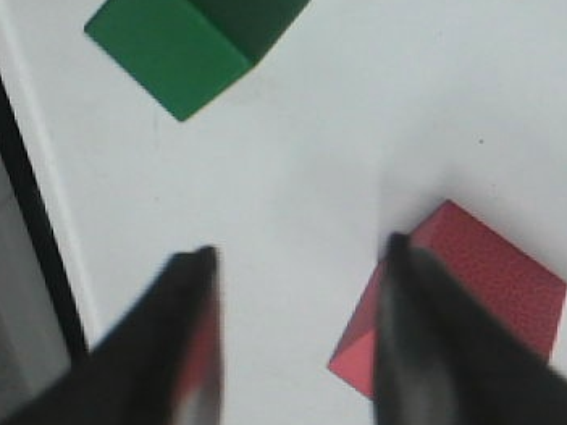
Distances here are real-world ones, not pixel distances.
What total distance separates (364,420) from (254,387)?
0.07 m

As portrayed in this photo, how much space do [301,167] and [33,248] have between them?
0.669 ft

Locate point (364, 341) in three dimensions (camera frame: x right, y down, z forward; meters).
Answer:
(0.030, 0.048, 0.303)

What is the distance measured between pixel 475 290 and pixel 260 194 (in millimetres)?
111

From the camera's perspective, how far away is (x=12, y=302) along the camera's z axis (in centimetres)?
46.4

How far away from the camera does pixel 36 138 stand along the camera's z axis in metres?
0.42

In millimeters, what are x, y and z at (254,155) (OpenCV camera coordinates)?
(-13, -25, 350)

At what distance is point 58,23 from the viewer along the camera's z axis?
348mm

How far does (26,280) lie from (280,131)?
0.709ft

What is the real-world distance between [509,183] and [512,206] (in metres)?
0.01

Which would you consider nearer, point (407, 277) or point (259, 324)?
point (407, 277)

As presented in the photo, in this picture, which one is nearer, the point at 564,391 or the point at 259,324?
the point at 564,391

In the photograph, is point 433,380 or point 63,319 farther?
point 63,319

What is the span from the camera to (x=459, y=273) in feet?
0.98

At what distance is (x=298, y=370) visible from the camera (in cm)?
45.1

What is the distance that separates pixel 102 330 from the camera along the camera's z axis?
1.721ft

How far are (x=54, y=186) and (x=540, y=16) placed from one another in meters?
0.29

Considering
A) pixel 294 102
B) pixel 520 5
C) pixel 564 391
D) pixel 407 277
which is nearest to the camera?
pixel 564 391

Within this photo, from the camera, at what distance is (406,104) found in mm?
292

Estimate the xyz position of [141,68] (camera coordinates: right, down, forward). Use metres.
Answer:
(-0.048, -0.049, 0.267)

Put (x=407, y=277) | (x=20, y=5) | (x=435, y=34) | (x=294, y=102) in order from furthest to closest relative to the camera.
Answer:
(x=20, y=5) > (x=294, y=102) > (x=435, y=34) > (x=407, y=277)

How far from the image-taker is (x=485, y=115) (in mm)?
279

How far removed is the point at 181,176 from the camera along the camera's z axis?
383mm
